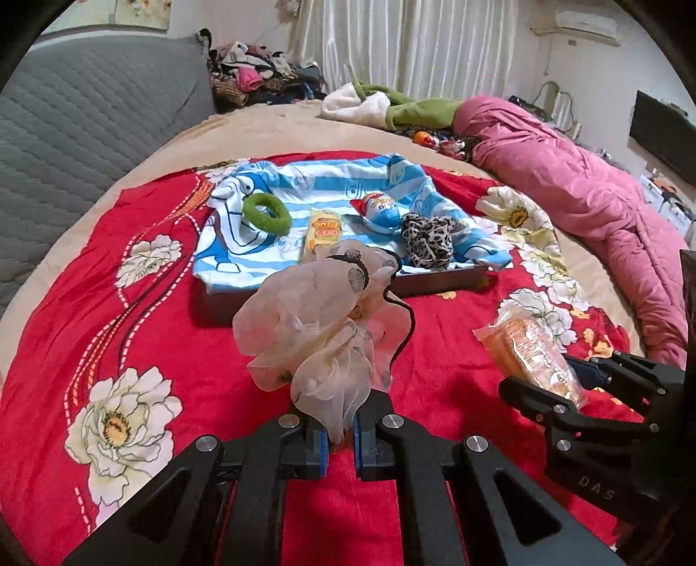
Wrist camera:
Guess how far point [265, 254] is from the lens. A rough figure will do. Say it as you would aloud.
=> thirty-one centimetres
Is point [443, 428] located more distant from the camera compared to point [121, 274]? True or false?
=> false
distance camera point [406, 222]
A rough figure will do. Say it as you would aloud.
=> thirty-one centimetres
